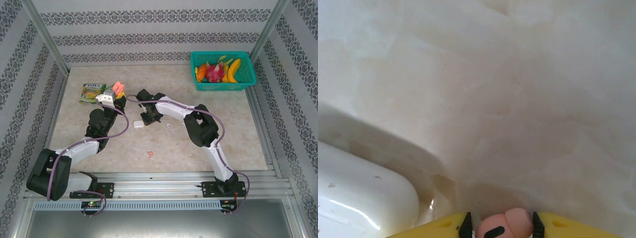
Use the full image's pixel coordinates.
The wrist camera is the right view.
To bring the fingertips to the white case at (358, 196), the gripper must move 4.7 centimeters left, 2.4 centimeters up and 1.1 centimeters back.
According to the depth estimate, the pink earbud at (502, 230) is 8.6 centimeters from the camera.
